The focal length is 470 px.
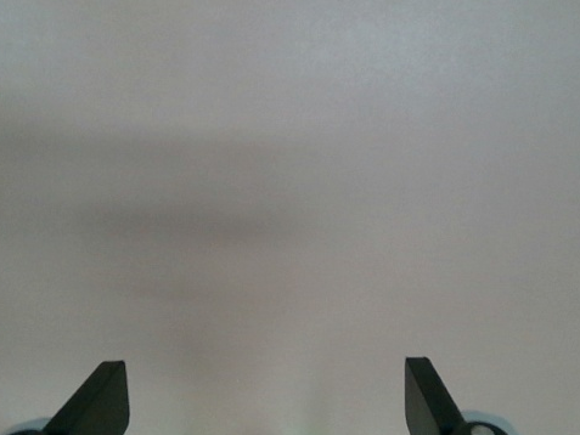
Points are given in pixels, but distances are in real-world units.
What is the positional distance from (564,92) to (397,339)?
0.386 m

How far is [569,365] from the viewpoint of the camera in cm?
66.1

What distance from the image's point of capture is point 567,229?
1.987 ft

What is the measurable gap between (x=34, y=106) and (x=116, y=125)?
4.16 inches

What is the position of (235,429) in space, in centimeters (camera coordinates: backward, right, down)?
(-71.6, -8.1, 31.6)

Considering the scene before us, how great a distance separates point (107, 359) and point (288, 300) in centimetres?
28.0

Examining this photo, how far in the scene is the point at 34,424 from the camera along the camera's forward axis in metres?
0.721

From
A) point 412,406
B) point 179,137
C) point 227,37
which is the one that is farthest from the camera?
point 179,137

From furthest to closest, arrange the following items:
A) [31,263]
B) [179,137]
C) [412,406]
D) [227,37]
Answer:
[31,263] → [179,137] → [227,37] → [412,406]

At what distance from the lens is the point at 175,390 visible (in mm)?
700

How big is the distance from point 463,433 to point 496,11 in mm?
555

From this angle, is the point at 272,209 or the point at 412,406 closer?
the point at 412,406

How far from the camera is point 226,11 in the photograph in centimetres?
54.8

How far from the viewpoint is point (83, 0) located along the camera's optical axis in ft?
1.810

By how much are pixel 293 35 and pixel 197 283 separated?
0.348 metres

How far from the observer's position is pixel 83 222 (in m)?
0.632

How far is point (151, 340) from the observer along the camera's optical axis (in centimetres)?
67.8

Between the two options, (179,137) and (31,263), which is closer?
(179,137)

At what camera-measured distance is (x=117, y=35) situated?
1.842 ft

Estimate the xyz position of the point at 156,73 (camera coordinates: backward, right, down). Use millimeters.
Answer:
(-572, -164, -177)

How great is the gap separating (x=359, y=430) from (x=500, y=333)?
0.823 feet

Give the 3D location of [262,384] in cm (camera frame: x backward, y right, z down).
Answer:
(-69.1, -4.0, 24.1)

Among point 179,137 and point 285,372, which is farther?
point 285,372
